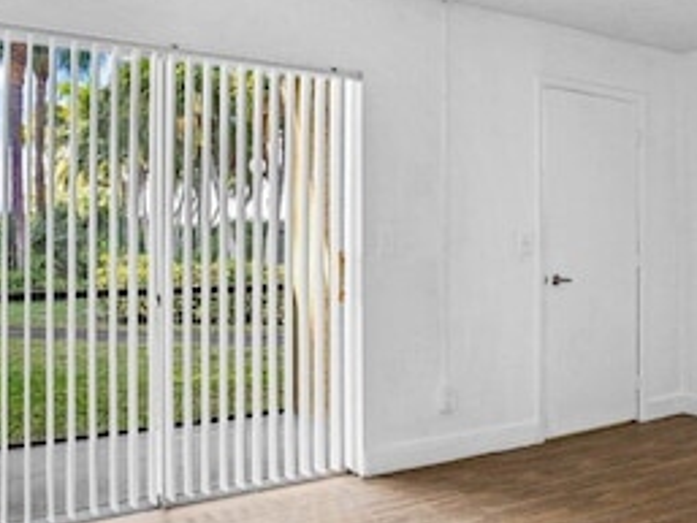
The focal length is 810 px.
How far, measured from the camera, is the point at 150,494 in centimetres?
403

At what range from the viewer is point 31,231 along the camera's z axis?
12.1ft

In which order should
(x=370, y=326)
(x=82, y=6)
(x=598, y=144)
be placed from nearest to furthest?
(x=82, y=6)
(x=370, y=326)
(x=598, y=144)

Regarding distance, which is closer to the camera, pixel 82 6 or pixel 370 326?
pixel 82 6

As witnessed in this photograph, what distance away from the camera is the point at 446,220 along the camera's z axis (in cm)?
466

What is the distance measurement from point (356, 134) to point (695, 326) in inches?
115

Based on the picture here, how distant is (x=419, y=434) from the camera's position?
14.9ft

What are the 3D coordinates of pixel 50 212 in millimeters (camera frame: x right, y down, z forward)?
(-1205, -205, 3711)

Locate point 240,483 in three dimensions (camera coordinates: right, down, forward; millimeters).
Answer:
(-497, 1092, 4183)

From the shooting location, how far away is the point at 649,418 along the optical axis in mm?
5397

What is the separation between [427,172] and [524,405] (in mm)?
1570

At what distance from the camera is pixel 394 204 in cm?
450

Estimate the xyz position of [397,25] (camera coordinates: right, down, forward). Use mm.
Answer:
(291, -1295, 4491)

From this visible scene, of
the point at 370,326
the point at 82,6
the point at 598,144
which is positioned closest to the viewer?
the point at 82,6

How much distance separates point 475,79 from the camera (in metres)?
4.77

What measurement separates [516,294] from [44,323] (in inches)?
101

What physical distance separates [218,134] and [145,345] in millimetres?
1033

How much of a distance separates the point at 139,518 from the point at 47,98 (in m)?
1.87

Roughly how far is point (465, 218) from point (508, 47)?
1.11 m

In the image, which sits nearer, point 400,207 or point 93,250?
point 93,250

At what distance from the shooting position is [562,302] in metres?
5.13

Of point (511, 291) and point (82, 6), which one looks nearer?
point (82, 6)

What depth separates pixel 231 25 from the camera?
13.3ft
